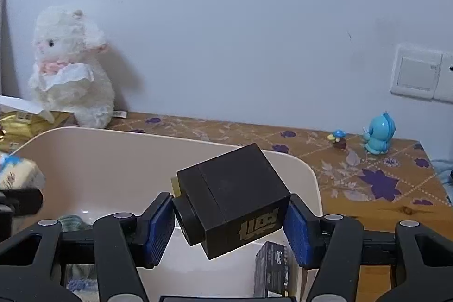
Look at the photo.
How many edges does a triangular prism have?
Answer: A triangular prism has nine edges.
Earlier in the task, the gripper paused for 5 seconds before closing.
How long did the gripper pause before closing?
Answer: It paused for 5 seconds.
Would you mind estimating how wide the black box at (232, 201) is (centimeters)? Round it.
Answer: 4 cm
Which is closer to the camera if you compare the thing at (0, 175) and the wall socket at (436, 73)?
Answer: the thing at (0, 175)
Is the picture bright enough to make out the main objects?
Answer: Yes, the lighting is adequate and the main objects are easy to make out.
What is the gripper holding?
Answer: It is holding a black box between its two fingers.
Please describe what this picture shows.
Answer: A gripper holds a black box above a pale open bin on a patterned surface, with a white plush toy and small figurines in the background near a plain wall.
